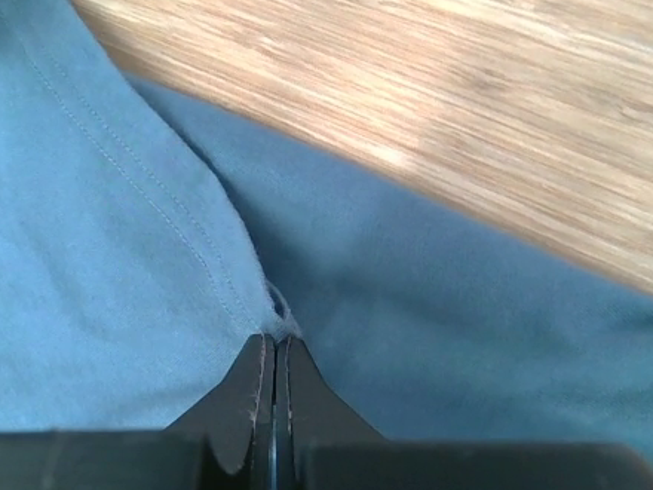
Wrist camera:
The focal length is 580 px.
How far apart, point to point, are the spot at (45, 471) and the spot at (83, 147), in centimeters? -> ~17.9 centimeters
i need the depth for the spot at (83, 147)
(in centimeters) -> ~19.2 centimeters
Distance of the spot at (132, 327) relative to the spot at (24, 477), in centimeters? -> ~16.1 centimeters
